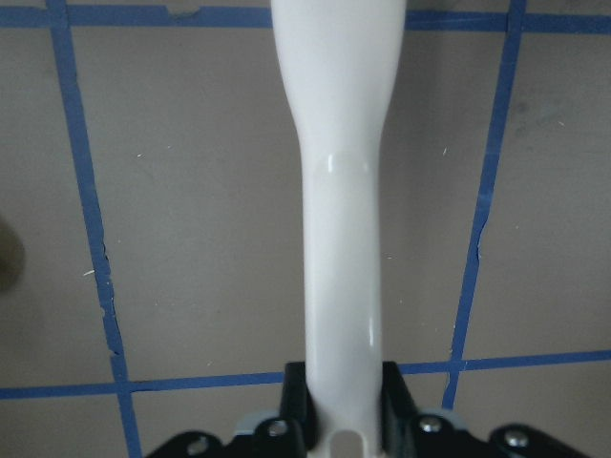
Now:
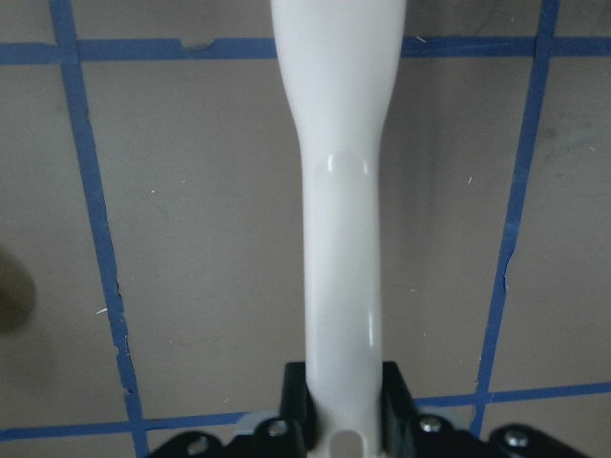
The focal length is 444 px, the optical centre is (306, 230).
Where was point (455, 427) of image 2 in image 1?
on the gripper
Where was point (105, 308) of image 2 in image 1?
[92, 270]
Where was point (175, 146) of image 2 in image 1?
[161, 111]
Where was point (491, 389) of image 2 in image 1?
[464, 357]
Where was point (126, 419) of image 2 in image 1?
[112, 380]
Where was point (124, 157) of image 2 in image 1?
[112, 121]
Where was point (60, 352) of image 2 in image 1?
[48, 313]
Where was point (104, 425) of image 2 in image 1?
[91, 386]
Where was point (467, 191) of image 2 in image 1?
[442, 162]
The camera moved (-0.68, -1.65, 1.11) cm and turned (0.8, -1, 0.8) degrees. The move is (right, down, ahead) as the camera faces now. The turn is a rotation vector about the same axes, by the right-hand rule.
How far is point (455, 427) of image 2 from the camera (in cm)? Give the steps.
Match in image 1: it moves with the camera, so can't triangulate
Estimated depth: about 11.3 cm
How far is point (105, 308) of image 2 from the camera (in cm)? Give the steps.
Match in image 1: (92, 270)
Lens distortion: small
Without the rotation = (92, 270) rotated by (-0.8, 1, -0.8) degrees = (102, 279)
Disparity in y = 279 - 308 = -29 px
Pixels from centre = 279 - 230 = 49 px
Depth = (focal length * move down - pixels from centre * move ahead) / disparity = (444 * (-1.65) - 49 * 1.11) / (-29) = (-732.6 - 54.39) / (-29) = -786.99 / (-29) = 27.1 cm
